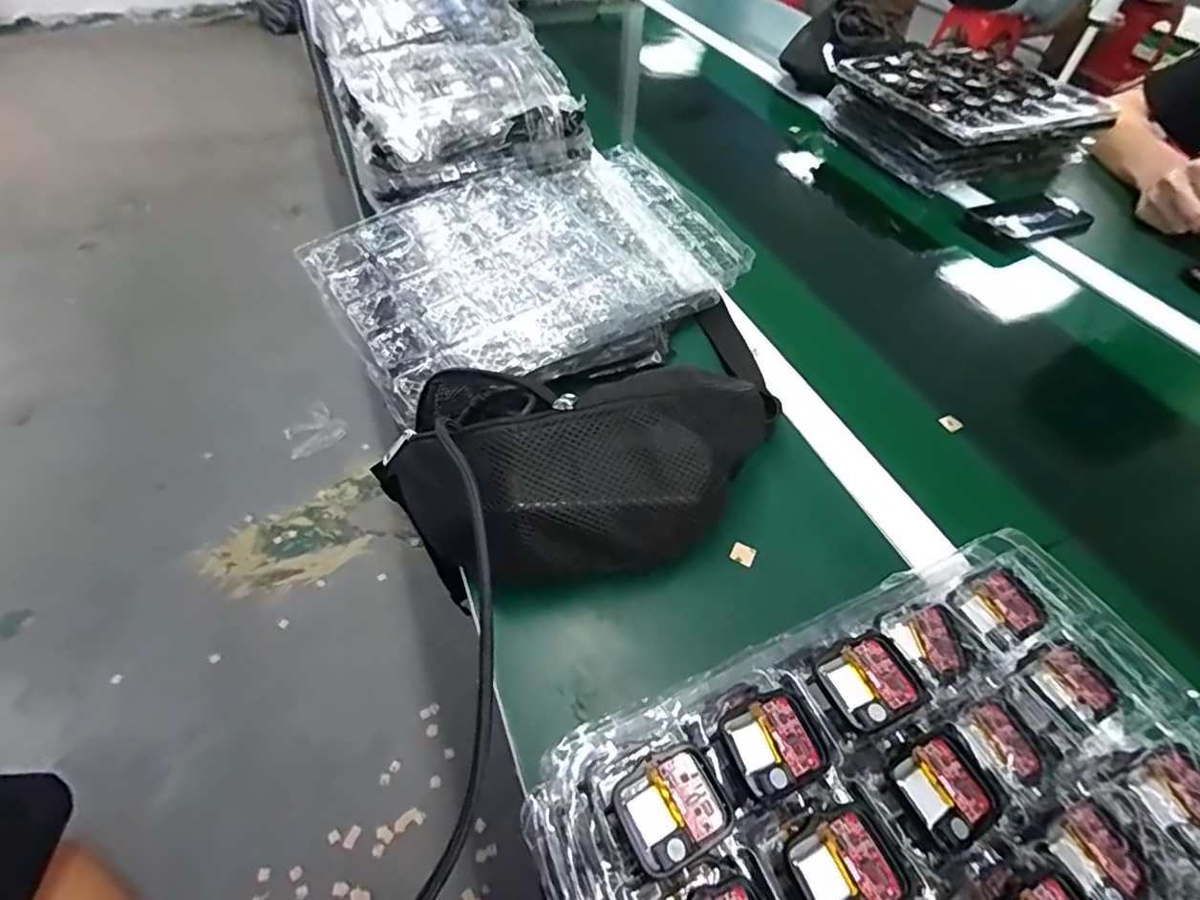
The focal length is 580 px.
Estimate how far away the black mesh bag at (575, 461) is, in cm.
41.6
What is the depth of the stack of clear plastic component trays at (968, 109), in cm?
86.3
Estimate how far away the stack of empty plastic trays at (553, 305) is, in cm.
58.3
